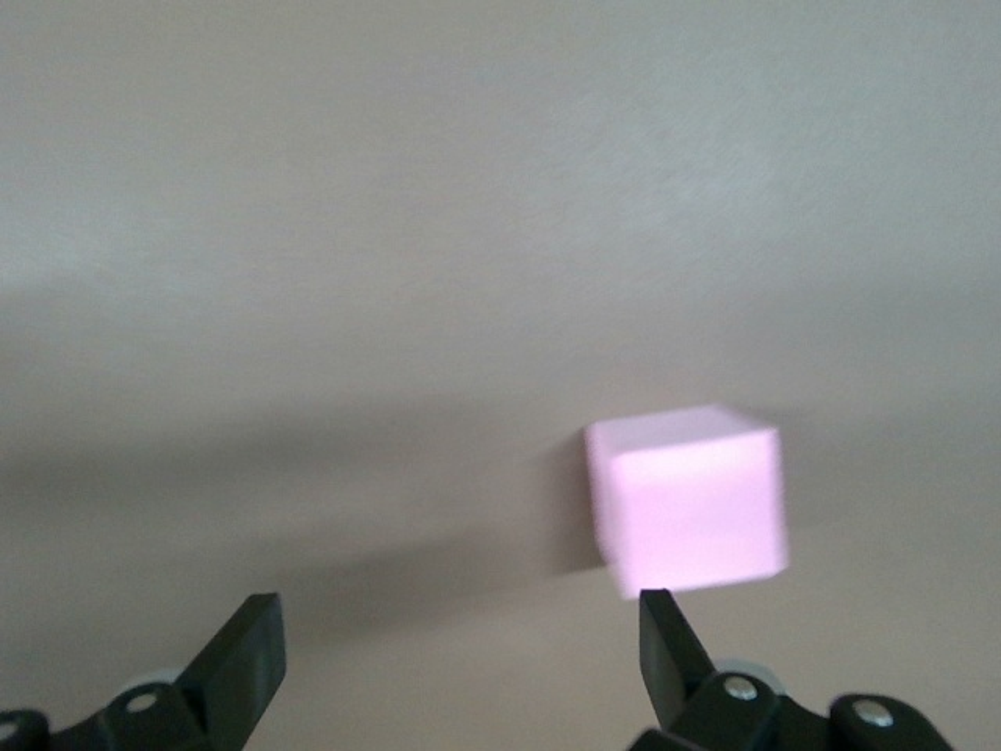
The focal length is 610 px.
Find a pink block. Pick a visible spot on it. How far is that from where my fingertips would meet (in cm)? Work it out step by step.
Where the fingertips would meet: pixel (464, 598), depth: about 16.4 cm
Pink block: pixel (685, 481), depth: about 22.8 cm
Forward = object depth - fingertip depth = 22.8 - 16.4 = 6.4 cm
Right of the fingertips: about 7.9 cm
Down from the fingertips: about -2.1 cm
Straight-line distance = sqrt(forward^2 + right^2 + down^2) = sqrt(6.4^2 + 7.9^2 + (-2.1)^2) = 10.4 cm
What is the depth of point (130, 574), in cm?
29.2
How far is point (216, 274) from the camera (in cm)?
27.4
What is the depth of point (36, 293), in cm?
27.4
